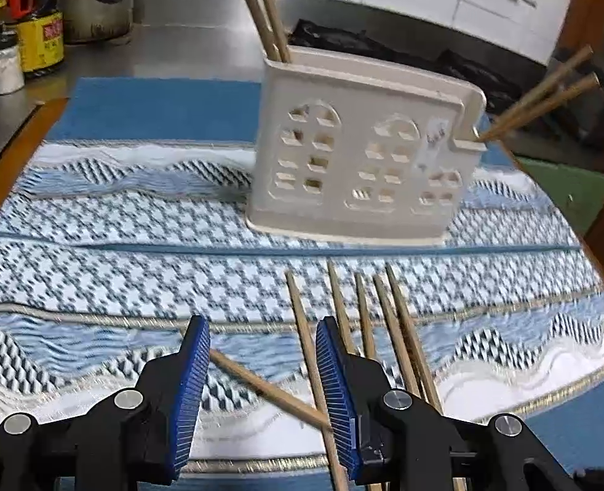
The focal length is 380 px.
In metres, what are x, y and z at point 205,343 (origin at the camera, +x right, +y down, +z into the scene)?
(-0.030, 0.031, 0.113)

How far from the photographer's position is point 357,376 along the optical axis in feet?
0.304

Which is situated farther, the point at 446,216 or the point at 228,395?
the point at 446,216

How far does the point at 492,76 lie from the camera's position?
90.5 cm

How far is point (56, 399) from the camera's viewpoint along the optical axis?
0.610ft

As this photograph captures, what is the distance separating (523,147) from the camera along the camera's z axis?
75.6 cm

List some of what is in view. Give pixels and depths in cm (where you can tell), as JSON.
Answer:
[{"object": "cream utensil holder", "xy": [360, 157], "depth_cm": 27.7}, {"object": "pot", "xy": [98, 2]}, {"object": "blue patterned mat", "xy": [111, 227], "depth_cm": 28.8}]

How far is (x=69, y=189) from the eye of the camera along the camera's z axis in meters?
0.311

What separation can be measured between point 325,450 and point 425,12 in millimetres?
1205

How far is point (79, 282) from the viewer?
24.6 centimetres

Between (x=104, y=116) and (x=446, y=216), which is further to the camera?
(x=104, y=116)

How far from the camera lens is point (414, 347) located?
27.2 centimetres

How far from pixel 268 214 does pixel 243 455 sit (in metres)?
0.190

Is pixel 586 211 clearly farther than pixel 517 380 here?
Yes

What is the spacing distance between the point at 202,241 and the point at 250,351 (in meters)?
0.104

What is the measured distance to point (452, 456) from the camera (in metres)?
0.068

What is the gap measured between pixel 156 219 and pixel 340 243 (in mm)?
161

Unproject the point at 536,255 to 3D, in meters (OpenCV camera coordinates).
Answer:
(0.274, 0.014, 0.380)
